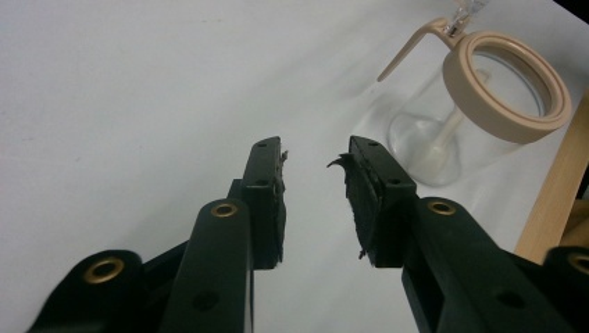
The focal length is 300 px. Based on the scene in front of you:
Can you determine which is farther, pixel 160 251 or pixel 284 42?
pixel 284 42

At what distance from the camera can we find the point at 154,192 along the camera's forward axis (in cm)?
19.1

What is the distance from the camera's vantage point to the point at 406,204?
0.240 ft

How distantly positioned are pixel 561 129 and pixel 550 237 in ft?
0.47

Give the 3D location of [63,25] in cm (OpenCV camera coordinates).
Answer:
(-17.7, -10.8, 22.8)

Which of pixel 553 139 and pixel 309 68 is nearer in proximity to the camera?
pixel 309 68

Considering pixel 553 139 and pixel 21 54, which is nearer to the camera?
pixel 21 54

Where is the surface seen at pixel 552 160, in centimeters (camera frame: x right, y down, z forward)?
(26.3, -0.7, 30.6)

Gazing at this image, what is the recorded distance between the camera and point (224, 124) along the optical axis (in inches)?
8.89

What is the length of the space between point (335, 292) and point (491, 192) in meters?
0.17

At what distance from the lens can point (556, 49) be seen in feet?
1.33

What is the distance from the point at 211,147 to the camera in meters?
0.21

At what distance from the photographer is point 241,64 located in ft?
0.84

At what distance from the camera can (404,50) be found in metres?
0.22

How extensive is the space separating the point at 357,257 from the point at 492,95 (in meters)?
0.13

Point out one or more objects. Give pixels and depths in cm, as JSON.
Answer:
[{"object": "beige lever", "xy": [406, 49], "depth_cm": 22.3}]

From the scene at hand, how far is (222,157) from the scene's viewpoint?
0.700 ft

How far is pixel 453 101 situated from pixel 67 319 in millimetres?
208
